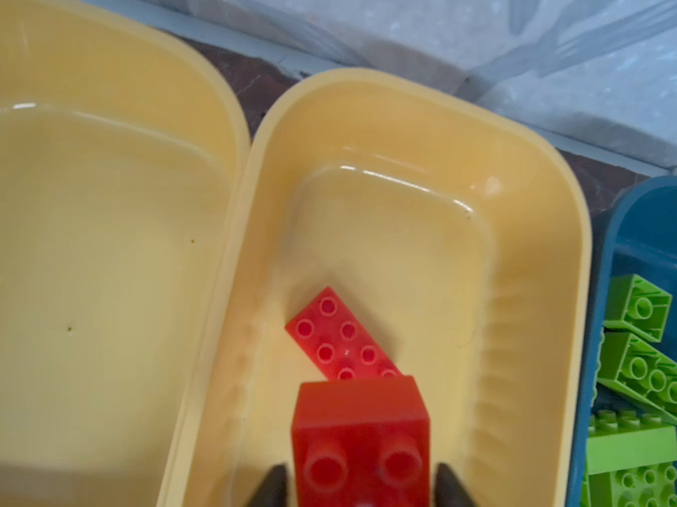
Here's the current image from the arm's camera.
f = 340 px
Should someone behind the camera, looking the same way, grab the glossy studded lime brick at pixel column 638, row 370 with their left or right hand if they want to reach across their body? left
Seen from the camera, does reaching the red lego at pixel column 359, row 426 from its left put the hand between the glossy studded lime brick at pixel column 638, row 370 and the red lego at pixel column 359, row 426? no
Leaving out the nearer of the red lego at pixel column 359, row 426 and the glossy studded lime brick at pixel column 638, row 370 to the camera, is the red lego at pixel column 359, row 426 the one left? no
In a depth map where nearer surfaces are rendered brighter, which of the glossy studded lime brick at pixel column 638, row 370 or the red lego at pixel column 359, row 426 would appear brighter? the red lego
